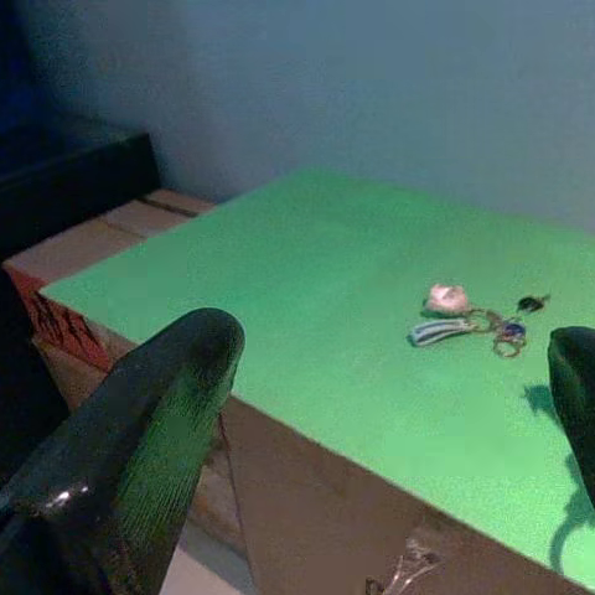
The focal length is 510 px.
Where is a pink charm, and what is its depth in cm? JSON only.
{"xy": [449, 300], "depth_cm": 46.3}
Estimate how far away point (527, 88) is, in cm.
57.3
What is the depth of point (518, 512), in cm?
31.9
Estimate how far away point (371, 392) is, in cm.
39.4
